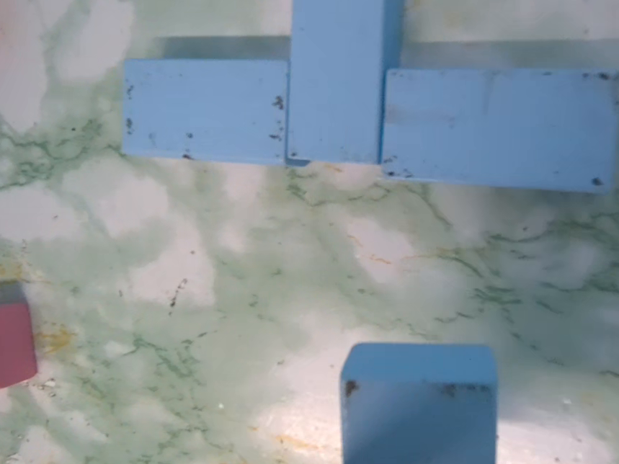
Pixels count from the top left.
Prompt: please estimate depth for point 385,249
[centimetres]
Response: 14.8 centimetres

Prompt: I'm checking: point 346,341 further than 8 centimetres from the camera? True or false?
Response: True

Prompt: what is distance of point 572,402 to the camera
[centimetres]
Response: 12.8 centimetres

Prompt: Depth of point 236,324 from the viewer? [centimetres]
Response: 17.5 centimetres

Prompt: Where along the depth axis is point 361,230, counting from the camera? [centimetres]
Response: 15.2 centimetres

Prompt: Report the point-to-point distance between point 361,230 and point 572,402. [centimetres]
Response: 7.8 centimetres

